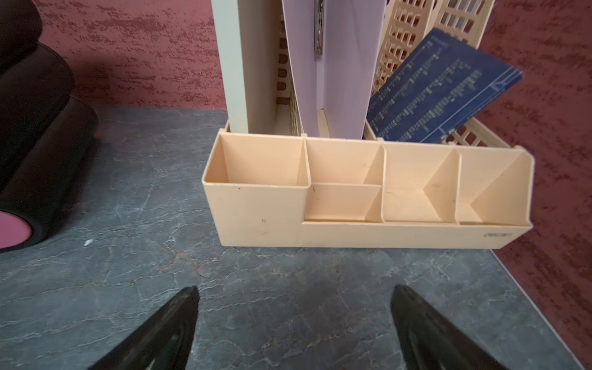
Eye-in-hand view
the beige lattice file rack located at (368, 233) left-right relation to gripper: Right
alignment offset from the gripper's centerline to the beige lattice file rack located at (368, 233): 8cm right, 5cm down
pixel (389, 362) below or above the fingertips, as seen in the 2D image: Below
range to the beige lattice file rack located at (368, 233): 21cm
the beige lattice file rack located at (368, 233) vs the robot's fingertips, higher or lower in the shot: Higher
